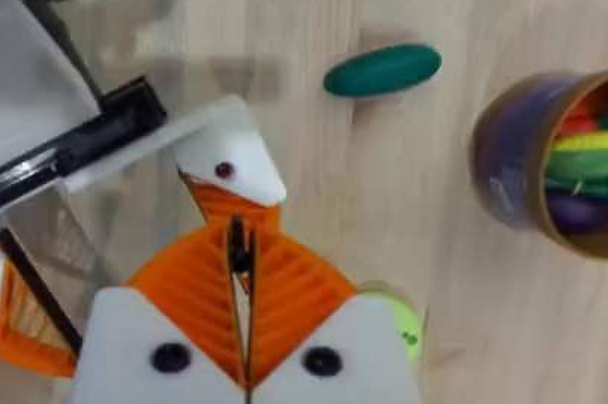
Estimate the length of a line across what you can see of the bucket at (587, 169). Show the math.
Real span ≈ 13.6 cm
Opposite edges: (587, 75), (587, 255)
Apparent span = 255 - 75 = 180 px
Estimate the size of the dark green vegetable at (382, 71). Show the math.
Real span ≈ 9.0 cm
Opposite edges: (323, 86), (440, 57)
Apparent span = √((440 - 323)² + (86 - 57)²) = 121 px
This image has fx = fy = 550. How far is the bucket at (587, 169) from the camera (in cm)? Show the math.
Distance from the camera = focal length · real span / apparent span = 550 · 13.6 / 180 = 41.6 cm
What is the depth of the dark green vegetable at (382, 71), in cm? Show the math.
Distance from the camera = focal length · real span / apparent span = 550 · 9.0 / 121 = 40.9 cm
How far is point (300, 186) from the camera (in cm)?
45.7
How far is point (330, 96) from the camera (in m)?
0.441
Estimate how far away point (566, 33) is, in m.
0.460
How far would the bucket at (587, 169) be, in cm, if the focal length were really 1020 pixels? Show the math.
Distance from the camera = focal length · real span / apparent span = 1020 · 13.6 / 180 = 77.1 cm
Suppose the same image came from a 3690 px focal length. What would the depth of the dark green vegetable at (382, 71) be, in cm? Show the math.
Distance from the camera = focal length · real span / apparent span = 3690 · 9.0 / 121 = 274.5 cm
